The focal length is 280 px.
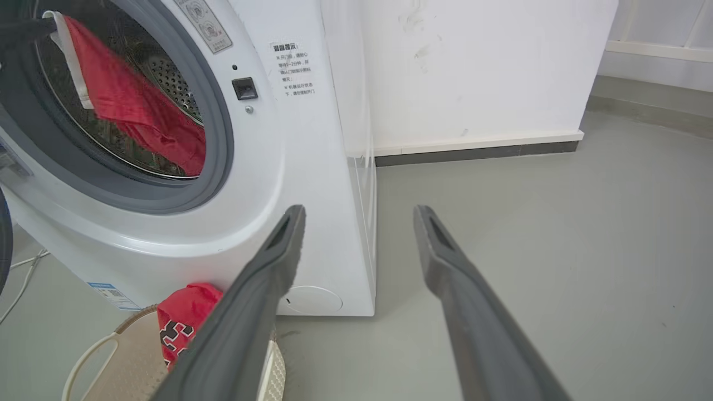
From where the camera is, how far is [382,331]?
21.39 inches

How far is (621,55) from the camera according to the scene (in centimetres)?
108.0

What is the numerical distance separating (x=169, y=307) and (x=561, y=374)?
0.661m

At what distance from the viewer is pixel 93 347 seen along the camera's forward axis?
1.345 ft

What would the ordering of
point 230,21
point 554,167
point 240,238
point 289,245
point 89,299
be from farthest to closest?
point 554,167, point 89,299, point 240,238, point 230,21, point 289,245

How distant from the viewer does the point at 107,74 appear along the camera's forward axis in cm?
28.8

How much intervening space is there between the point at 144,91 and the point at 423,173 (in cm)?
78.9

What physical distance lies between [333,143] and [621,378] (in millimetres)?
584

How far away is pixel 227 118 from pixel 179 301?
13.10 inches

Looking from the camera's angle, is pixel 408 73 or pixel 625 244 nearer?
pixel 625 244

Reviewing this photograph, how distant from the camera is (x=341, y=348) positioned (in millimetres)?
530

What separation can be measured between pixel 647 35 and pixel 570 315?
1187mm

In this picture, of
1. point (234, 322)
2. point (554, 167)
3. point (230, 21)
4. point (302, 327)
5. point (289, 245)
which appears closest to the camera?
point (234, 322)

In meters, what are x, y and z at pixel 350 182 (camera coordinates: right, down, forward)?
(-0.006, -0.018, 0.338)

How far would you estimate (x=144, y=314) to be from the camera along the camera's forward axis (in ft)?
1.567

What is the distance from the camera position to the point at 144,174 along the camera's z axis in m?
0.485

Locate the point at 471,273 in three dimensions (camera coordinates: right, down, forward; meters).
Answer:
(0.033, 0.022, 0.078)

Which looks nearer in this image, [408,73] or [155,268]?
[155,268]

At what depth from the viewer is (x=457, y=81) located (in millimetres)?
801

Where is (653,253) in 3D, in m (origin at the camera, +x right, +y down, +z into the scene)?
(0.654, 0.122, 0.561)

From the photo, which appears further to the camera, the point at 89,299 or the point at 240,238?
the point at 89,299

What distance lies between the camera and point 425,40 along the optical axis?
29.28 inches

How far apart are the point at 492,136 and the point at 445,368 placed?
2.354ft
